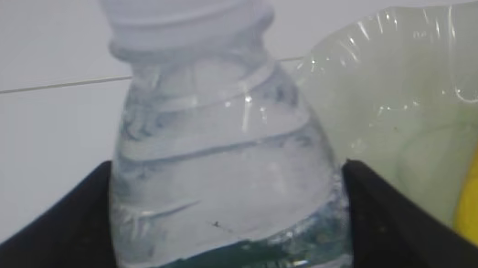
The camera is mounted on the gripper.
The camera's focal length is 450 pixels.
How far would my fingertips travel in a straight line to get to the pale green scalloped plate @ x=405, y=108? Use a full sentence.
The gap from the gripper tips to the pale green scalloped plate @ x=405, y=108 is around 0.208 m.

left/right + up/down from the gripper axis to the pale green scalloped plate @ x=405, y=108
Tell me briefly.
Shift 0.114 m right and 0.053 m down.

